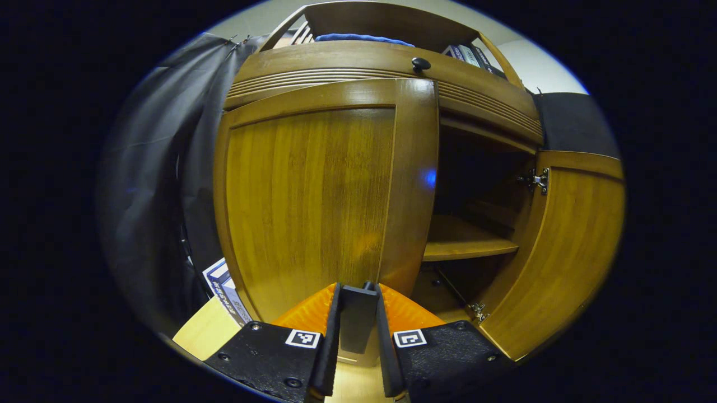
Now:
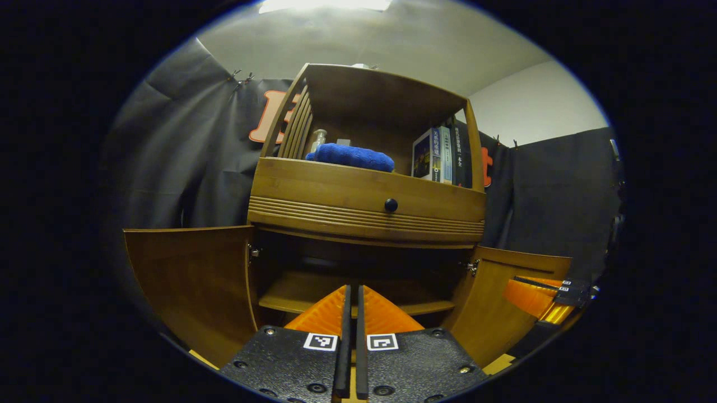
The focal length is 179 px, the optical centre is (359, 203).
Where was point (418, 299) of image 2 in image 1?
[468, 237]
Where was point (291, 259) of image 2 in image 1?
hidden
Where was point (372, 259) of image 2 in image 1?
hidden
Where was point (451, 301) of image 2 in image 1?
[511, 240]
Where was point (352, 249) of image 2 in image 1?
hidden
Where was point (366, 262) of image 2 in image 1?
hidden
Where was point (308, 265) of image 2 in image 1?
hidden
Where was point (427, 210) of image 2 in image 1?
[471, 85]
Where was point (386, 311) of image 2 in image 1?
on the gripper
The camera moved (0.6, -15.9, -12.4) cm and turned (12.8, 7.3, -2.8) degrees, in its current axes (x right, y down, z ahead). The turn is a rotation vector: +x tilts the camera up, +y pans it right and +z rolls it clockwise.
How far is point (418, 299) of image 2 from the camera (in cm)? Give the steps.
Match in image 1: (468, 237)
Lens distortion: too large to triangulate
Estimated depth ≈ 42.9 cm
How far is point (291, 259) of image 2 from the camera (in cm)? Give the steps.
Match in image 1: hidden, so can't triangulate
Estimated depth ≈ 60.9 cm
